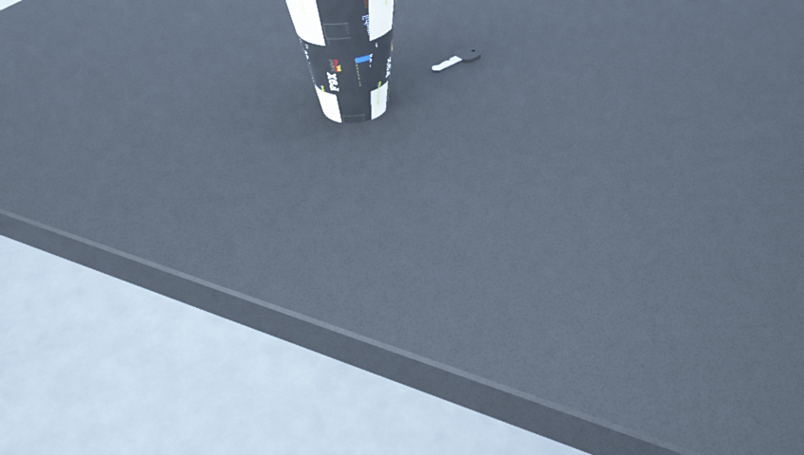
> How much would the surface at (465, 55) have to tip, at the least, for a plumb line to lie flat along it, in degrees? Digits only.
88
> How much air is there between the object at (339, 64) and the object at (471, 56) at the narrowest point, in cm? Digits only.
5.1
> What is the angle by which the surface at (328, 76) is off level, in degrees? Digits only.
82
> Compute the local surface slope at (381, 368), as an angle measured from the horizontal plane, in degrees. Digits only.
90
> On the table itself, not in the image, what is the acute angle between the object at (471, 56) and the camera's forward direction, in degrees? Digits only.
54
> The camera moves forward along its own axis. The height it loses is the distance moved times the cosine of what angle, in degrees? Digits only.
49
